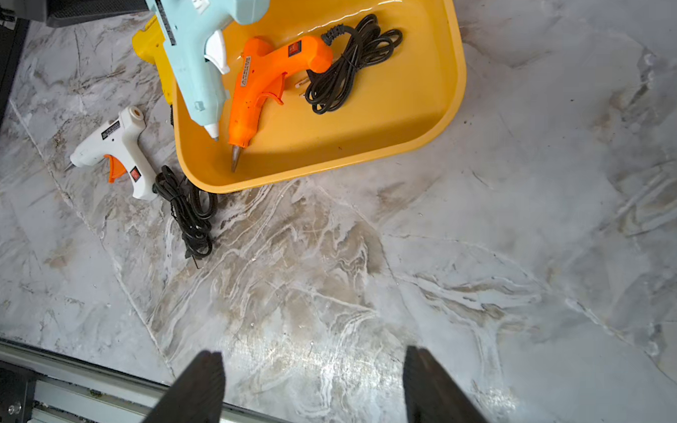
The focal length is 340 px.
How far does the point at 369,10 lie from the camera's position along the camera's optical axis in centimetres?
30.6

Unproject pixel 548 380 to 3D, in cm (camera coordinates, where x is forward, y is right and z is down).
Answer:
(26.8, 14.9, 11.1)

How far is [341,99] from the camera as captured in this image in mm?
299

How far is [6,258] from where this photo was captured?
43.9 cm

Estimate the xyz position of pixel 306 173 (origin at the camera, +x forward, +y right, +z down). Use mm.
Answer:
(252, -25, -27)

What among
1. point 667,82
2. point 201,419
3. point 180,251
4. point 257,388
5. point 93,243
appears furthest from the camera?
point 93,243

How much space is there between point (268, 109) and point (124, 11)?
15.0cm

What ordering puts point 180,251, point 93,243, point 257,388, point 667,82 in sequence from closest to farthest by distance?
1. point 667,82
2. point 257,388
3. point 180,251
4. point 93,243

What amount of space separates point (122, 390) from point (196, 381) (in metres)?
0.386

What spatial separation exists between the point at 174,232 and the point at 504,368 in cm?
32.8

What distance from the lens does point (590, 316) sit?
261 mm

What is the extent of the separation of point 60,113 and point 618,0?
0.614 metres

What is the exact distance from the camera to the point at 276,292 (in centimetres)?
32.8

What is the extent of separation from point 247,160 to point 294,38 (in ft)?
0.411

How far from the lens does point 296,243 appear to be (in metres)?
0.324

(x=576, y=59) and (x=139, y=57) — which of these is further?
(x=139, y=57)

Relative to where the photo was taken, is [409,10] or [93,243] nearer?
[409,10]

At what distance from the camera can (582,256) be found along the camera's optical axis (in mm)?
263

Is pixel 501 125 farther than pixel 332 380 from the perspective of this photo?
No

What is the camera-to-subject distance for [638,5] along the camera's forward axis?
0.838ft

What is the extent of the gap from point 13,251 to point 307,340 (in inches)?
16.97

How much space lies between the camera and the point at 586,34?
0.264m

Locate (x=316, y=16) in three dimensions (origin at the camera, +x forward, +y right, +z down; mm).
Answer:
(314, -22, -179)
